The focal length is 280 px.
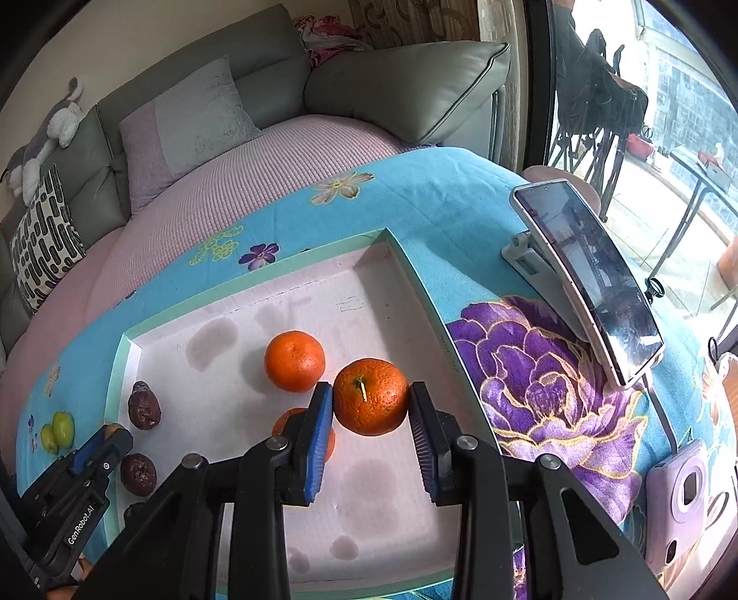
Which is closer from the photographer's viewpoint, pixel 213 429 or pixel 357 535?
pixel 357 535

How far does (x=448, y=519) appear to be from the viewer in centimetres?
12.0

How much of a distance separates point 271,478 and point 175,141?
30.85 inches

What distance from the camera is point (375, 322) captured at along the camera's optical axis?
20.2 cm

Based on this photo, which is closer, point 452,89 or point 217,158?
point 452,89

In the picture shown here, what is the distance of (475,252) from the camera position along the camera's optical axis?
0.222 m

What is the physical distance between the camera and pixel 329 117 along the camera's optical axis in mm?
538

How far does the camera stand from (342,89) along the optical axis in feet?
1.679

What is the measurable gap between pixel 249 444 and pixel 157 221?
1.654 feet

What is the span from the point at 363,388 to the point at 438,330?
7.2 centimetres

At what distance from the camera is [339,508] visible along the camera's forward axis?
0.134m

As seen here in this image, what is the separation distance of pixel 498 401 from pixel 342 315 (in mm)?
125

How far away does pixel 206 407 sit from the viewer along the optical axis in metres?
0.184

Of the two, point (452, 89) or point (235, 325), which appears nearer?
point (235, 325)

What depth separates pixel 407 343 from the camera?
0.613 feet

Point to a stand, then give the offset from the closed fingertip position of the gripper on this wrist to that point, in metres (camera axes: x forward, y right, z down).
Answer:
(532, 261), offset (0.075, 0.136, -0.083)

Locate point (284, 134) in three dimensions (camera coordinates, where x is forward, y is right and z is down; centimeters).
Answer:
(51.4, -18.5, -40.9)

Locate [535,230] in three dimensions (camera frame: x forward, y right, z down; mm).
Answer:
(165, 117, -60)
